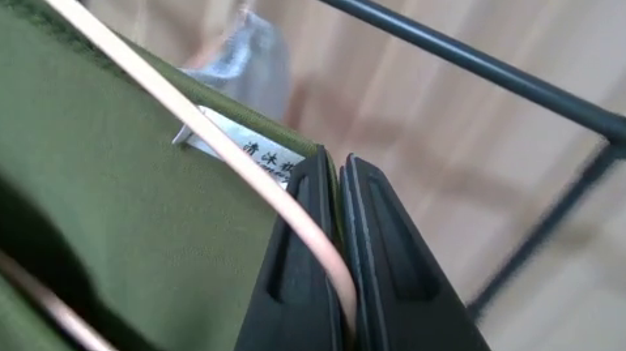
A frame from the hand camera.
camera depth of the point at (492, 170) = 76 cm.
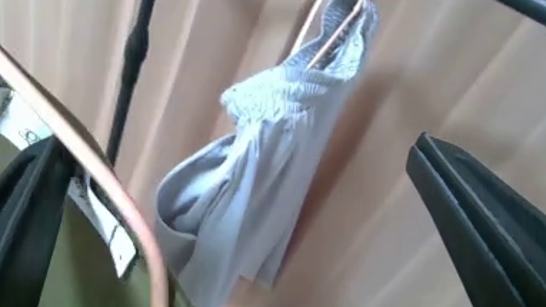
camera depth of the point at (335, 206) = 91 cm.
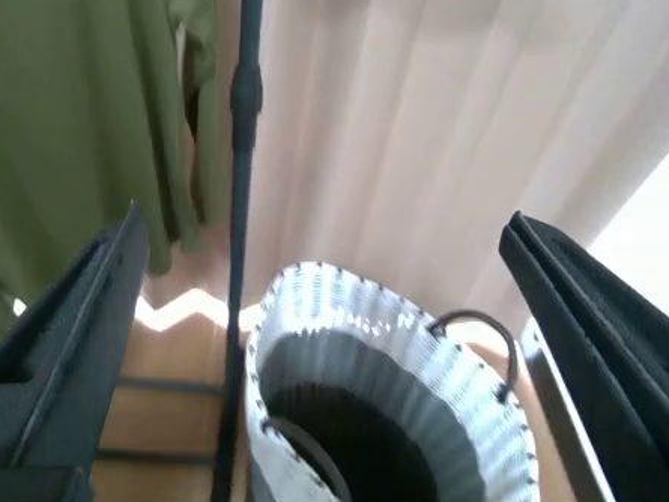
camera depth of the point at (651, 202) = 96 cm.
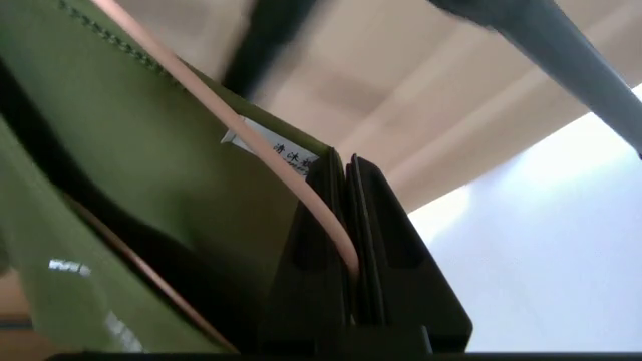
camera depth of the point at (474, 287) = 81 cm.
